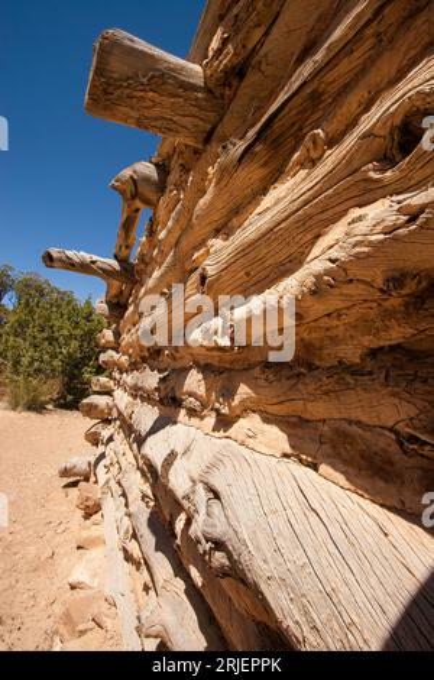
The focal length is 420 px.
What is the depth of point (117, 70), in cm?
130.2
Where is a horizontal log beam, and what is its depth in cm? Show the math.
Location: (149, 90)
Edges: (93, 60), (216, 123)
Size in pixels = √((216 - 93)² + (123 - 60)²) = 138 px
Physical size ≈ 45.7 cm
Depth = focal length · physical size / size in pixels = 420 · 45.7 / 138 = 139.1 cm
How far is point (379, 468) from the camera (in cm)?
86.9
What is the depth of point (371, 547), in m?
0.780
